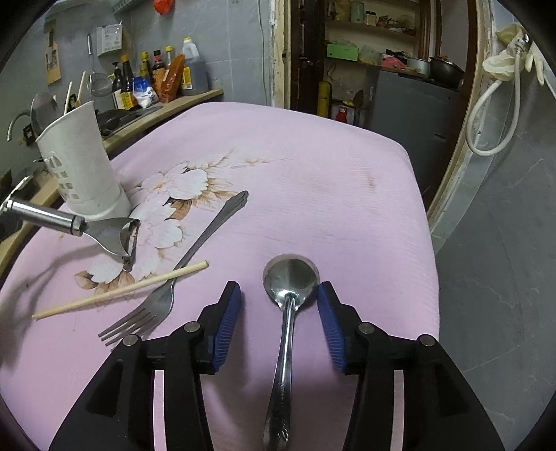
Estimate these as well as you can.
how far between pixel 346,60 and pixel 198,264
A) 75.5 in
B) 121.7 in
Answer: A) 75.5 in
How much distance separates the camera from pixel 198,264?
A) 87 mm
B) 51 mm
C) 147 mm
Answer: C) 147 mm
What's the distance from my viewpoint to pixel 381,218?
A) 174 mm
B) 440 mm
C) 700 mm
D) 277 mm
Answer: A) 174 mm
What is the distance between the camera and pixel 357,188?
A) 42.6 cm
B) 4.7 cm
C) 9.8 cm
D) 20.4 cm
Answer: D) 20.4 cm
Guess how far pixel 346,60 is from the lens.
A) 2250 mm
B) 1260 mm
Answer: B) 1260 mm
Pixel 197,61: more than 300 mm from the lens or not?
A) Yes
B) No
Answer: A) Yes
